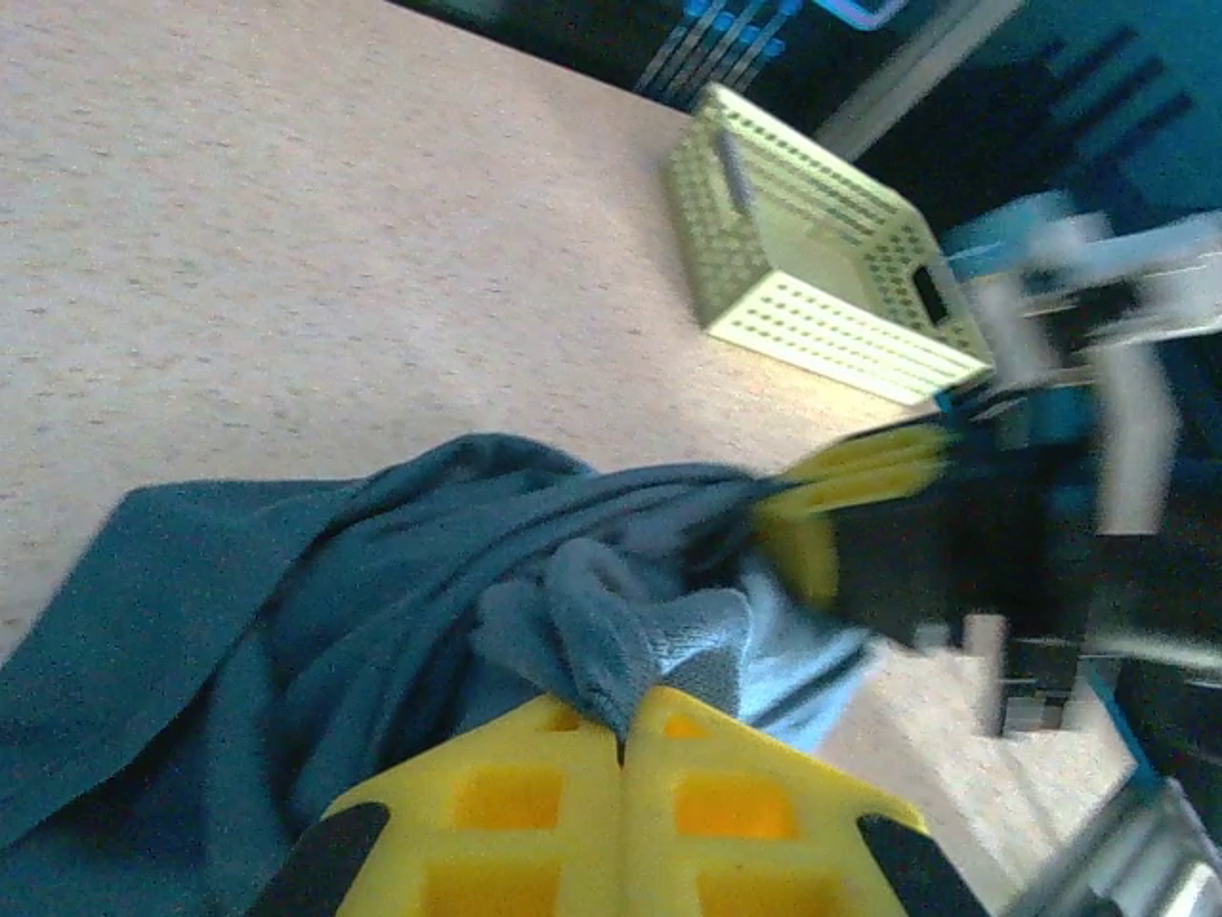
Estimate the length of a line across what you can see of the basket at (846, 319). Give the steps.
True size ≈ 32.0 cm
Edges: (666, 179), (978, 372)
Apparent size = √((978 − 666)² + (372 − 179)²) = 367 px
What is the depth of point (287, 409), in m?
0.334
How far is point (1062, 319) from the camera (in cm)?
17.0
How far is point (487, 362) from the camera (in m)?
0.421
